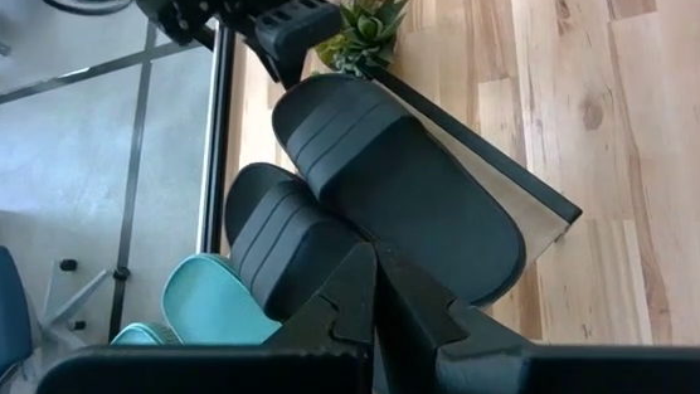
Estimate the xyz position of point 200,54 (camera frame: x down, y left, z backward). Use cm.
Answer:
(-70.8, 74.3, -200.1)

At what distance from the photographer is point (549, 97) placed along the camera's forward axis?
1.447 ft

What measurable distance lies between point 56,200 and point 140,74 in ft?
2.876

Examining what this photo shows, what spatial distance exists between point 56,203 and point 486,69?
2.573 meters

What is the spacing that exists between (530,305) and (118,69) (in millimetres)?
2525

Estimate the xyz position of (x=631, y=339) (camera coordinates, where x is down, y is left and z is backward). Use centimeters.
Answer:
(13.0, -25.7, -37.4)

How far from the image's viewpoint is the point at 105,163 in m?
2.163

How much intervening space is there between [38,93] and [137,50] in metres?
0.930

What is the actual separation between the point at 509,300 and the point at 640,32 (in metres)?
0.306

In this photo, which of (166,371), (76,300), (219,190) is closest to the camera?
(166,371)

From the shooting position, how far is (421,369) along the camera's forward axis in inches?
2.61

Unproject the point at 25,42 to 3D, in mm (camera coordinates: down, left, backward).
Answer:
(-1083, 2267, -2769)

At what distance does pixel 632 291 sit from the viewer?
38.0 centimetres

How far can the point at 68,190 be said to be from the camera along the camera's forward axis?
88.43 inches

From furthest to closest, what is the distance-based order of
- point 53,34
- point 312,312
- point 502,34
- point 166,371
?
1. point 53,34
2. point 502,34
3. point 312,312
4. point 166,371

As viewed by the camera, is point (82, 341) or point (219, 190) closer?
point (219, 190)

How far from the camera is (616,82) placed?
418mm

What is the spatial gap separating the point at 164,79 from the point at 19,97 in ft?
4.564

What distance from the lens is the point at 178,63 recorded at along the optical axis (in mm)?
2061

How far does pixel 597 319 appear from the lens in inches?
15.27

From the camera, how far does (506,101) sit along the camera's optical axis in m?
0.459

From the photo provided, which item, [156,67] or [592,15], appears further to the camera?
[156,67]

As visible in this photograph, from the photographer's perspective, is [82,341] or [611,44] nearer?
[611,44]
